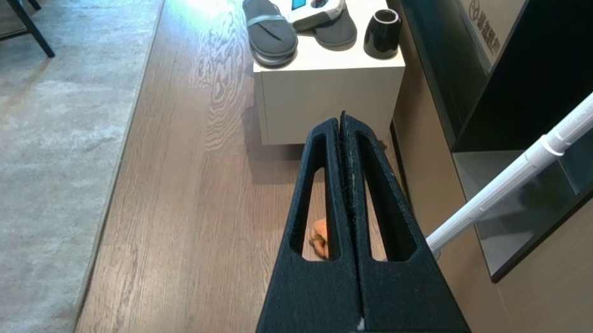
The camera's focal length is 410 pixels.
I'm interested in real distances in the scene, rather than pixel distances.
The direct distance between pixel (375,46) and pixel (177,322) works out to 86.3 centimeters.
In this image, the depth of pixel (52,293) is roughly 110.0 centimeters.
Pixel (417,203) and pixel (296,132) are 40.3 centimeters apart.
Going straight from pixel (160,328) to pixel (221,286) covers 17.8 centimeters.
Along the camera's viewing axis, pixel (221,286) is 111.4 centimeters out.
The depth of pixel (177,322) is 106.3 centimeters.
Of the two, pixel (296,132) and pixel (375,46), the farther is pixel (296,132).
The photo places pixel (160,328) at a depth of 105.6 centimeters.
